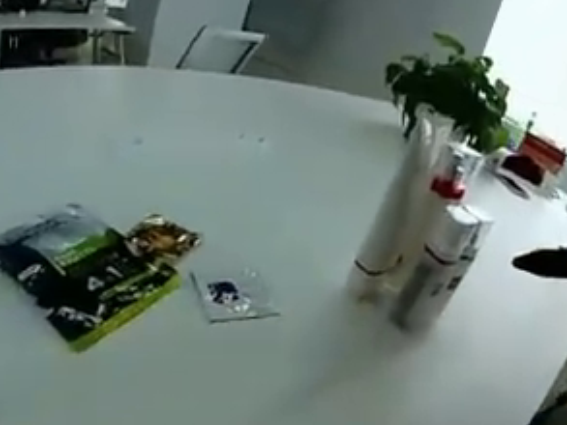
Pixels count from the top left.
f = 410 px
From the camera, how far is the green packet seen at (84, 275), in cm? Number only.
30.5
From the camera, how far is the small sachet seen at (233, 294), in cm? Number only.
34.4
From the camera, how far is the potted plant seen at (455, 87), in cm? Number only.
99.6
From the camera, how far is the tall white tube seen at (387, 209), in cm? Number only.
35.2
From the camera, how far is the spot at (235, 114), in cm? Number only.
85.2
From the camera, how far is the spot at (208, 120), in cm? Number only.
76.1
